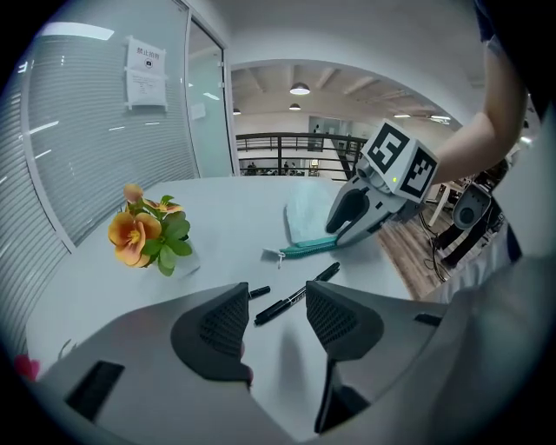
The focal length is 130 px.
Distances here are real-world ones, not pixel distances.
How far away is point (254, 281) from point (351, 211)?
0.21 metres

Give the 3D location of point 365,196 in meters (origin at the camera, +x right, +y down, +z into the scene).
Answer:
(0.134, -0.033, 0.174)

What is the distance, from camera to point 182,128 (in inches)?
32.11

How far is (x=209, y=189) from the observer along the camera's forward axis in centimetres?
49.5

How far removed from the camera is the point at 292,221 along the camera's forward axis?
257mm

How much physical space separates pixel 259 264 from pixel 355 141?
257.8cm

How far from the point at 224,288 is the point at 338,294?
7.0cm

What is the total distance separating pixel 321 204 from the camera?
0.29 m

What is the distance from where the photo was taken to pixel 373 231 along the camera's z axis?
6.64 inches

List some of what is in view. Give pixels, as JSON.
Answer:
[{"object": "orange flower pot", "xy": [143, 234]}]

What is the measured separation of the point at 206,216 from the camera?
0.33 metres

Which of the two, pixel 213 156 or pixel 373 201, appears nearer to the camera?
pixel 373 201

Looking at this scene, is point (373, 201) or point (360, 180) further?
point (360, 180)

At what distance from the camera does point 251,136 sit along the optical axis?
204.3 centimetres

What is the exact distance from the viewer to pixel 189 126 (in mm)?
868

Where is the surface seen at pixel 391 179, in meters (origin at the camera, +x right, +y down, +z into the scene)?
(0.130, -0.044, 0.116)

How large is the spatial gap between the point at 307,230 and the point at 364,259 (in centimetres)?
11.8
